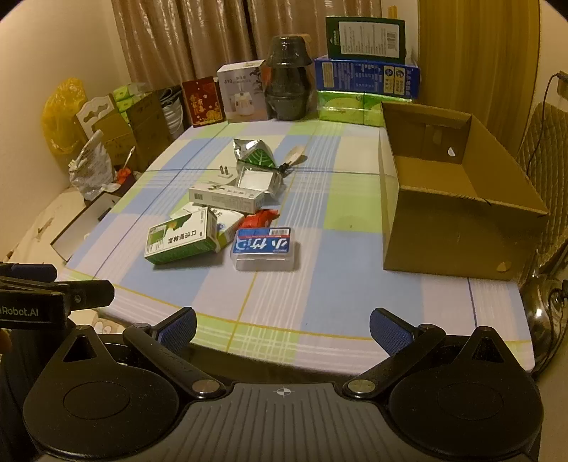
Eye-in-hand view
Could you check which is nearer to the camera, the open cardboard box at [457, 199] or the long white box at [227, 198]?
the open cardboard box
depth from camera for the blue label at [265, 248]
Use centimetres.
34.2 centimetres
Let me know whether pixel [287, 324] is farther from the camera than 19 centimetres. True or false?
true
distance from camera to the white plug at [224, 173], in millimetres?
501 millimetres
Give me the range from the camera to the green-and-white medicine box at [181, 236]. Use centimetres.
35.5 centimetres
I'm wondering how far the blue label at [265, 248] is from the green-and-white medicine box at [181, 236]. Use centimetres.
12.2 centimetres
